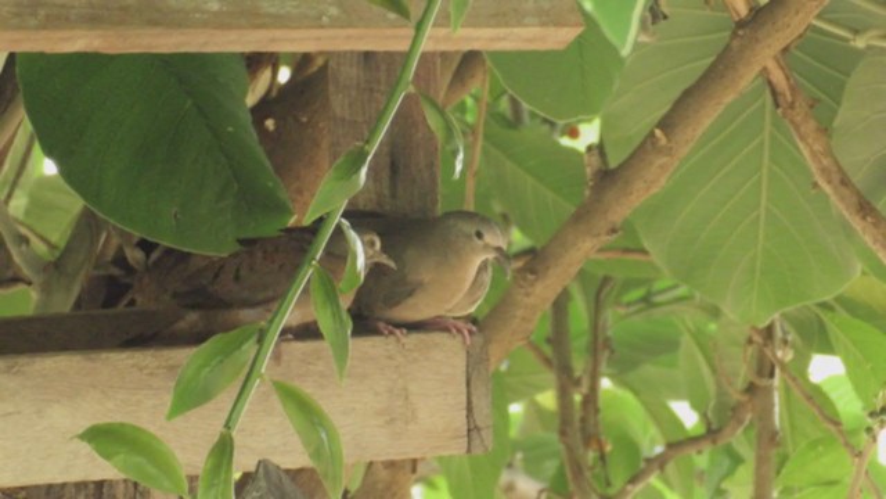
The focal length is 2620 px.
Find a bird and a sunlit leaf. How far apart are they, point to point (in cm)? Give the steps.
Bird: pixel (249, 275), depth ≈ 120.6 cm
Sunlit leaf: pixel (158, 143), depth ≈ 122.3 cm
Gap in the image plane ≈ 7.5 cm
Depth gap = 122.3 - 120.6 = 1.7 cm
Total distance = sqrt(gap in the image plane^2 + depth gap^2) = sqrt(7.5^2 + 1.7^2) = 7.7 cm
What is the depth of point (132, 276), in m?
1.330
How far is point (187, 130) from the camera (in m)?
1.226
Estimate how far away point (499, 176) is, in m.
1.658
